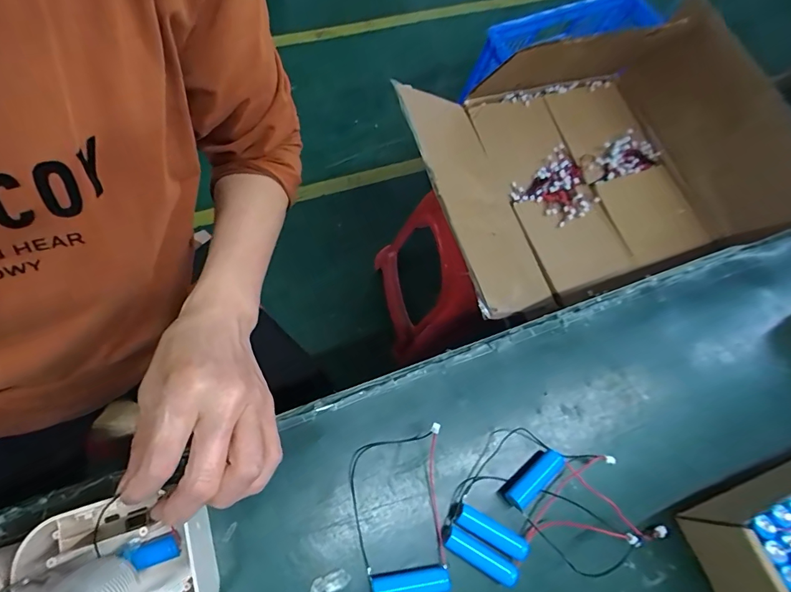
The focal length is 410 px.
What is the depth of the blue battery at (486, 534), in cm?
28.9
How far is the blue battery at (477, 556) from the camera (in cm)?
28.4
